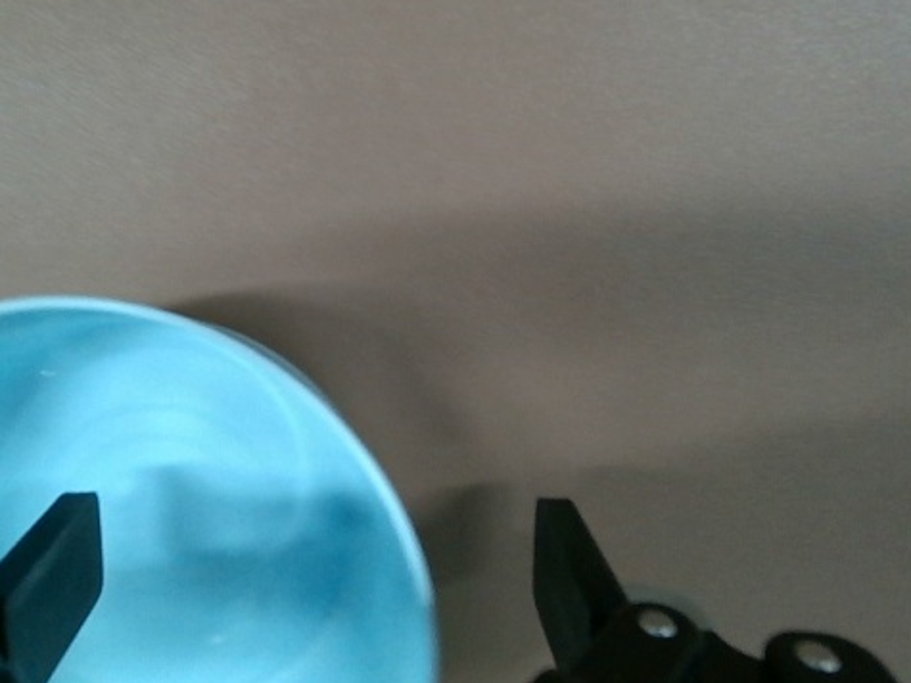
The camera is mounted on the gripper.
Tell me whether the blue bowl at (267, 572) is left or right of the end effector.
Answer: left
